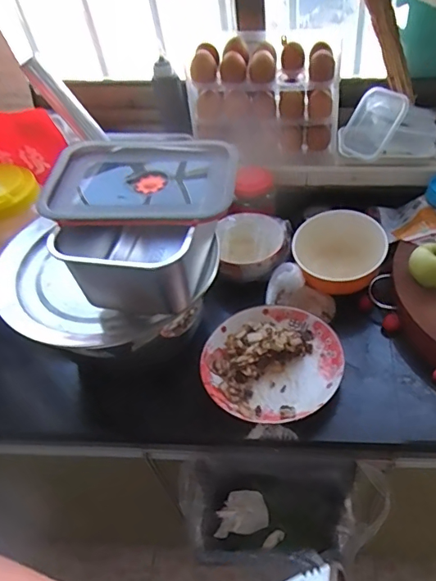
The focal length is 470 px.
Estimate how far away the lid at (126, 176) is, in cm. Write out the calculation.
Endpoints: (43, 185), (234, 185)
Physical span ≈ 23.0 cm
Span in pixels = 234 - 43 = 191 px
Distance = focal length × physical span / span in pixels = 470 × 23.0 / 191 = 56.6 cm
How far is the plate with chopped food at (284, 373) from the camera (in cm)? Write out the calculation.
Endpoints: (199, 364), (345, 364)
Physical span ≈ 21.1 cm
Span in pixels = 345 - 199 = 146 px
Distance = focal length × physical span / span in pixels = 470 × 21.1 / 146 = 67.9 cm
